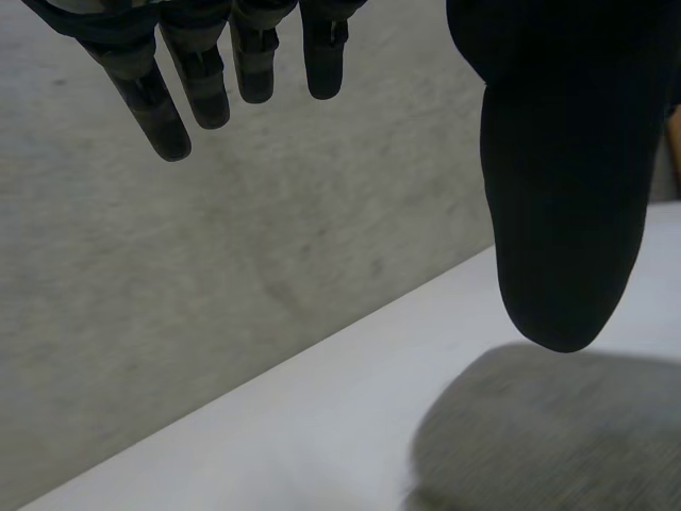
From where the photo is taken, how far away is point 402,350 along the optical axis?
0.549 metres

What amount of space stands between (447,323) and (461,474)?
28.2 cm

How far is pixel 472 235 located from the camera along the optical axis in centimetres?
85.2

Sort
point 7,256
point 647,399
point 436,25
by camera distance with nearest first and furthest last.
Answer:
1. point 647,399
2. point 7,256
3. point 436,25

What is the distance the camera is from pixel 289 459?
0.413m

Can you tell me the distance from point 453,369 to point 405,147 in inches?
18.14

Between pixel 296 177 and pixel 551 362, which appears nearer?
pixel 551 362

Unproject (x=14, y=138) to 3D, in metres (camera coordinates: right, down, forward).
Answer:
(-0.411, -0.151, 0.521)

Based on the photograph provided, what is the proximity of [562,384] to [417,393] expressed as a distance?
141mm

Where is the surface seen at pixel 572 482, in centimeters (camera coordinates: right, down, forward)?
(15.0, 14.5, 26.7)

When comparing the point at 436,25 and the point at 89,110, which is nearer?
the point at 89,110

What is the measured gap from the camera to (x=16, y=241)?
524 mm

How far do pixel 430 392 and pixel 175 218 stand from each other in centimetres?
42.5

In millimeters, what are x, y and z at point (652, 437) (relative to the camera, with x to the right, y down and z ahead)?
(209, 120, 278)

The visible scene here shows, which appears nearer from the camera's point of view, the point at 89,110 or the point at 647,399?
the point at 647,399

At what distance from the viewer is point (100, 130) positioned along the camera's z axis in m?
0.561

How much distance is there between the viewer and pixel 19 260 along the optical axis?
20.71 inches

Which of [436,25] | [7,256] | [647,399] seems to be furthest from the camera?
[436,25]

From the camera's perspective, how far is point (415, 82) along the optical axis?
0.785 m

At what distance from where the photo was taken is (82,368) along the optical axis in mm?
557

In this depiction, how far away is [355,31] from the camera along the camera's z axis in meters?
0.727

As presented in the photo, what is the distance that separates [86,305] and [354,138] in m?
0.488

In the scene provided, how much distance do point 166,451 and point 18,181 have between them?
1.279 ft
